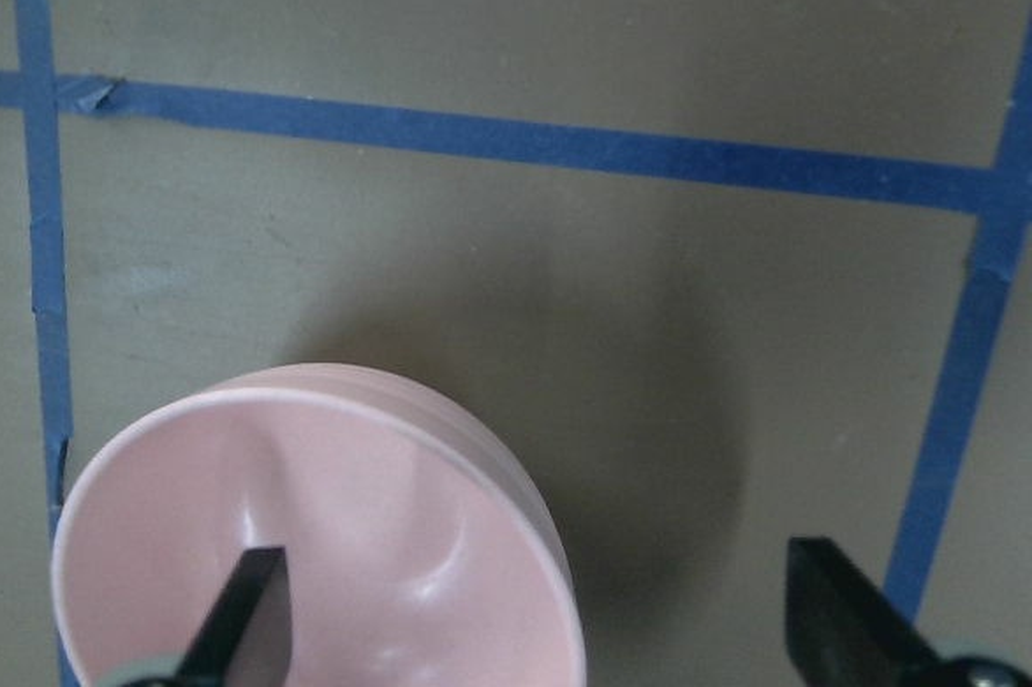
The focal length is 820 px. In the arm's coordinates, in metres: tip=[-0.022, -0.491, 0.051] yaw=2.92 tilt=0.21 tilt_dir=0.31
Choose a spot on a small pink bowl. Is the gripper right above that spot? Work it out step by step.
Small pink bowl: pixel (416, 529)
Where the gripper would land: (535, 551)
Offset right in the image ≈ -0.037 m
Offset up in the image ≈ -0.024 m (measured in the arm's xy plane; from this camera angle, the point appears above the landing spot)
Image right, in the arm's axes = (cos(yaw), sin(yaw)) = (cos(2.92), sin(2.92)) = (-0.976, 0.220)
Image up, in the arm's axes = (-sin(yaw), cos(yaw)) = (-0.220, -0.976)
Move = offset right × image right + offset up × image up = -0.037 × (-0.976, 0.220) + (-0.024) × (-0.220, -0.976) = (0.041, 0.015) m
Goal = tip + move = (-0.022, -0.491) + (0.041, 0.015) = (0.019, -0.476) m
Length of the move = √(0.041² + 0.015²) = 0.044 m
Lined up (within 0.02 m)? 0.044 ≥ 0.02, so no
